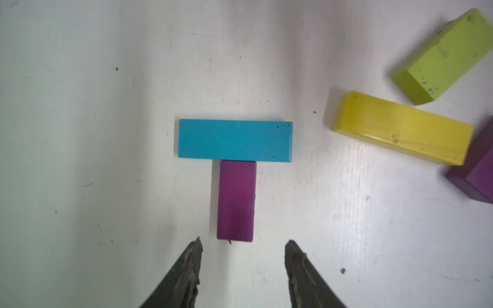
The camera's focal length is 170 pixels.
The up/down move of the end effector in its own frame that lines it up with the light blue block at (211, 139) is 35 millimeters up.
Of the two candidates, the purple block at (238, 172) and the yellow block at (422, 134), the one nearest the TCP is the purple block.
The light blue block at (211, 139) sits 76 millimeters from the gripper's fingertips.
